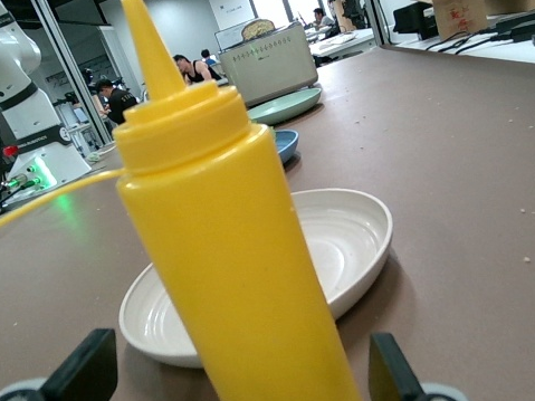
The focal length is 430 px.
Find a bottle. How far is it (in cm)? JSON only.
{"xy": [203, 192], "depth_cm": 11.0}
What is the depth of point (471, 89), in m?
0.62
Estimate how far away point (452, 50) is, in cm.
101.7
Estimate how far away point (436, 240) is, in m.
0.29
